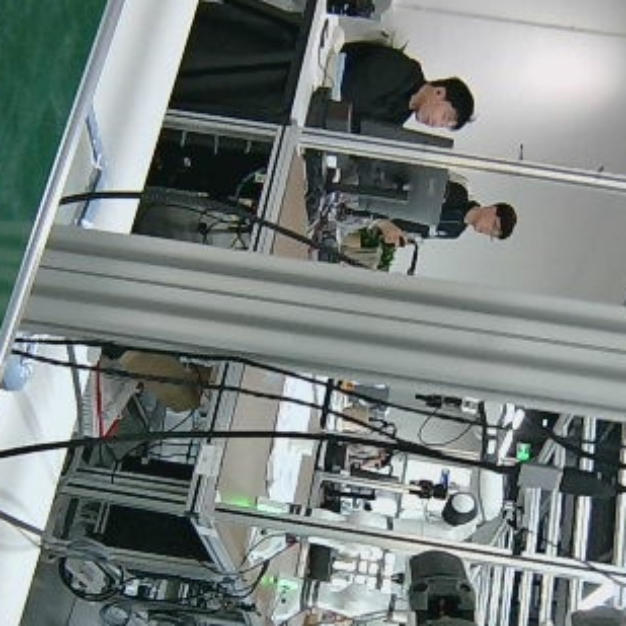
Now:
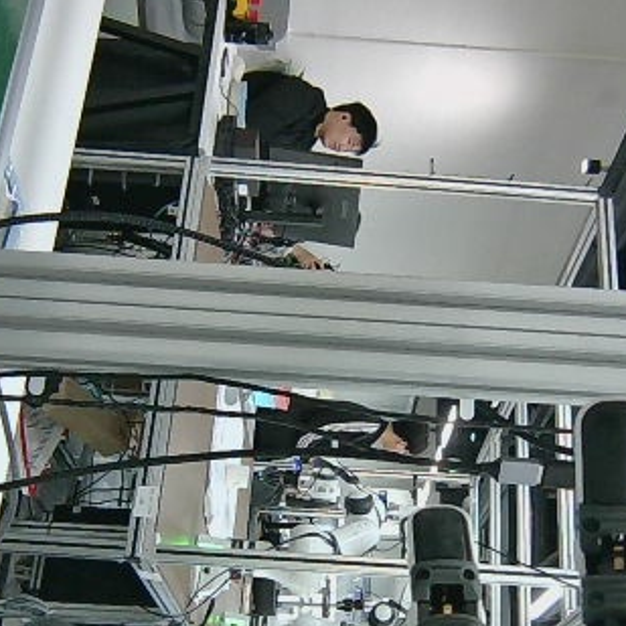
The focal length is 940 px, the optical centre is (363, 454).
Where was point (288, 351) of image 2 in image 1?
[332, 344]
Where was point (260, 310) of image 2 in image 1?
[309, 302]
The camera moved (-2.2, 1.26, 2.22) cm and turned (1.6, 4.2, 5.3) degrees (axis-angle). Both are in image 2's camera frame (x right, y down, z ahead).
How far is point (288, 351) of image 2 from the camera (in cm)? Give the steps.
Match in image 1: (332, 344)
Lens distortion: small
Without the rotation = (332, 344) rotated by (-1.6, -4.2, -5.3) degrees = (254, 377)
Disparity in x = 254 − 288 = -34 px
Pixels from centre = 254 − 363 = -109 px
Depth = (focal length × move right − pixels from centre × move ahead) / disparity = (940 × (-2.2) − (-109) × 2.22) / (-34) = (-2068 − (-241.98)) / (-34) = -1826.02 / (-34) = 53.7 cm
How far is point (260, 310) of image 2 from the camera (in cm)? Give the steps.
Match in image 1: (309, 302)
Lens distortion: small
Without the rotation = (309, 302) rotated by (-1.6, -4.2, -5.3) degrees = (227, 337)
Disparity in x = 227 − 260 = -33 px
Pixels from centre = 227 − 363 = -136 px
Depth = (focal length × move right − pixels from centre × move ahead) / disparity = (940 × (-2.2) − (-136) × 2.22) / (-33) = (-2068 − (-301.92)) / (-33) = -1766.08 / (-33) = 53.5 cm
